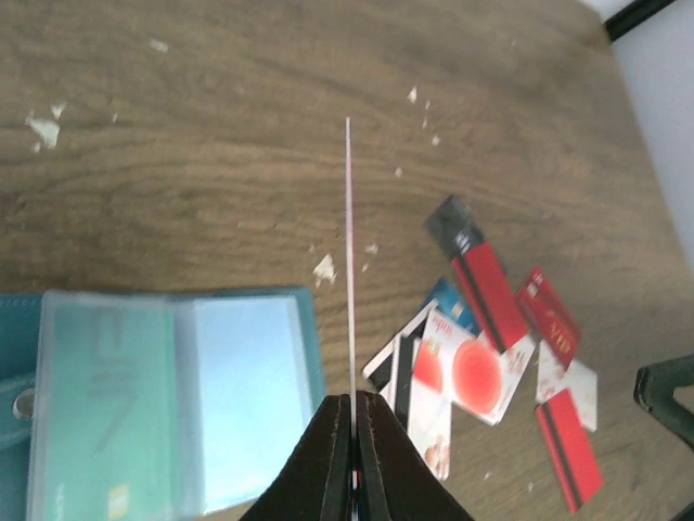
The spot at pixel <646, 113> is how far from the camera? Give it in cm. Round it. 71 centimeters.
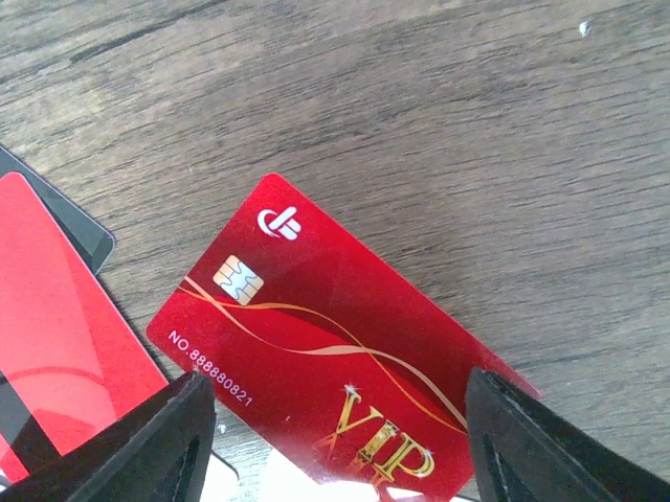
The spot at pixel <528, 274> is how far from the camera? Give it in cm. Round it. 9 centimeters.
